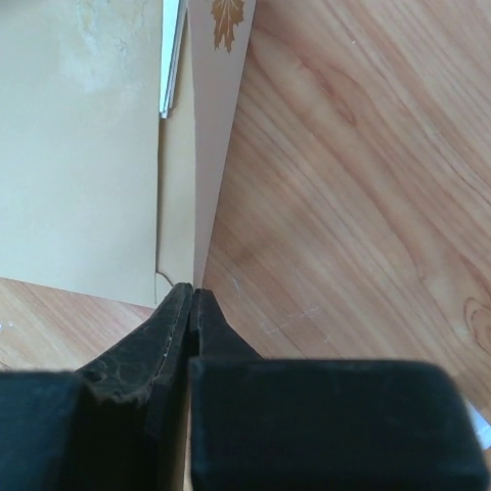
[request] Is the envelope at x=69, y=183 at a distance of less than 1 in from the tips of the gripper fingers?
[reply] no
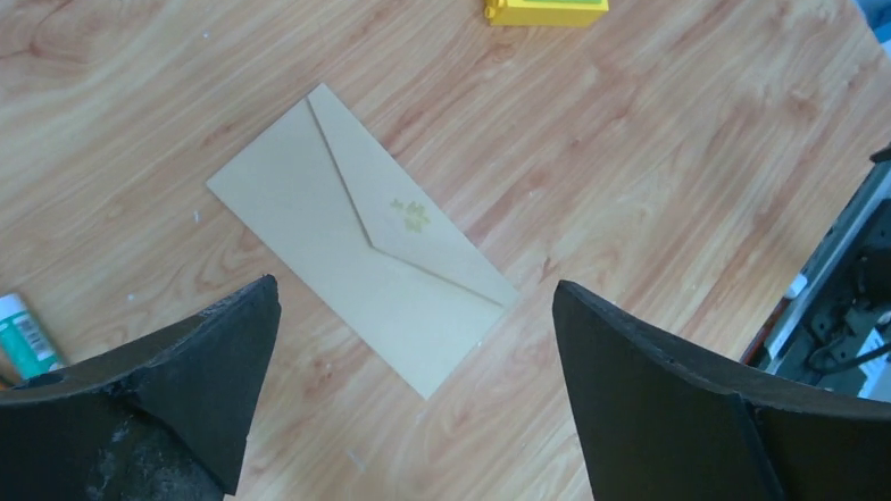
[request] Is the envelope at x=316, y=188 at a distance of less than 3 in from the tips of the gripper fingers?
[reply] no
